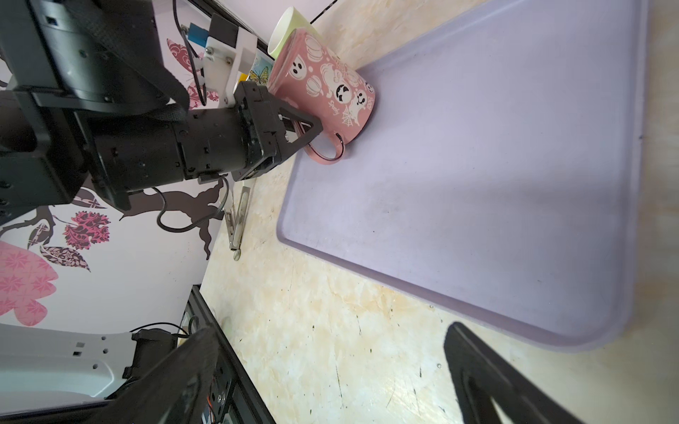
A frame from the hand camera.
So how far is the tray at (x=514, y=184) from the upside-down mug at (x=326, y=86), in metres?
0.210 m
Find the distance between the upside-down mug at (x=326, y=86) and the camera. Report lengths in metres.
0.279 m
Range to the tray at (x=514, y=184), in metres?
0.181 m
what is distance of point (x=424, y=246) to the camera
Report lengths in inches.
8.6 in
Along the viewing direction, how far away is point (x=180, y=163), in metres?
0.202 m
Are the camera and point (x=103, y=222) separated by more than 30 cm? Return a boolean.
True
